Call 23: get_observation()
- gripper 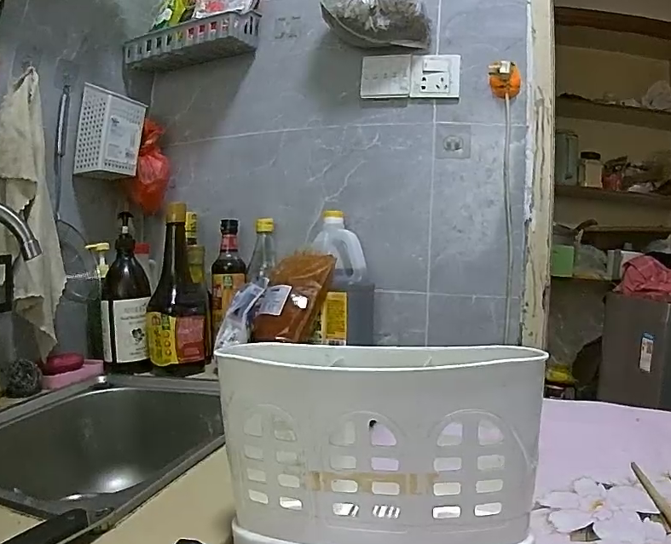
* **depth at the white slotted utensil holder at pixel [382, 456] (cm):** 25.1
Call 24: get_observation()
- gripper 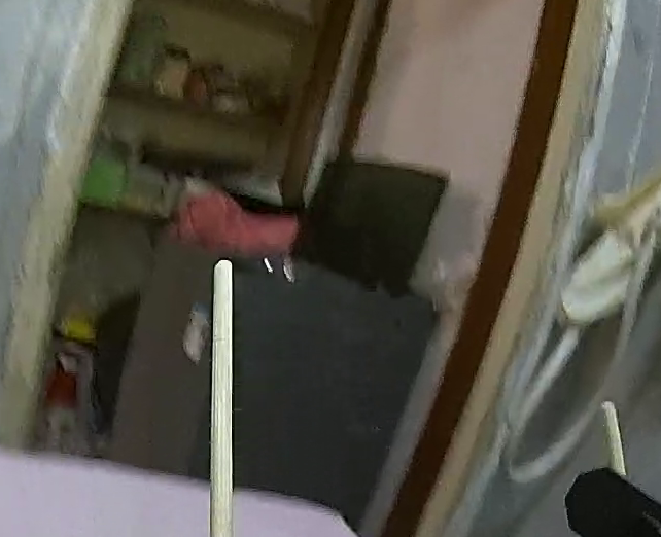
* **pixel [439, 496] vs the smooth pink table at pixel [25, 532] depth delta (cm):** 67.1
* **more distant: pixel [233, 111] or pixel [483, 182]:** pixel [233, 111]
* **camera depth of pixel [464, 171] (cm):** 143.8
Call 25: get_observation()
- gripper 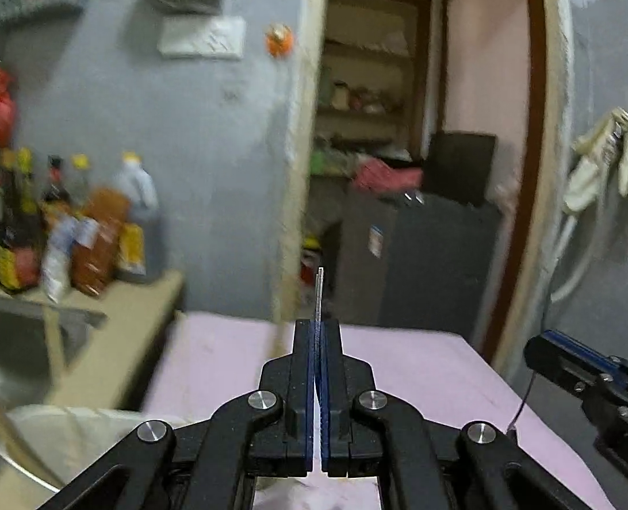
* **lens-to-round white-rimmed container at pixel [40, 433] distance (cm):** 16.0
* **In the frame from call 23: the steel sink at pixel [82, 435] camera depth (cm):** 68.1
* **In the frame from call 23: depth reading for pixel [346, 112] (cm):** 92.1
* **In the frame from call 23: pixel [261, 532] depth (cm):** 27.8
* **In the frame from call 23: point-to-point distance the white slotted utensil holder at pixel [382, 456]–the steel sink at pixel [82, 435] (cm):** 60.2
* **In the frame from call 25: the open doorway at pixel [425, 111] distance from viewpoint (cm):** 186.1
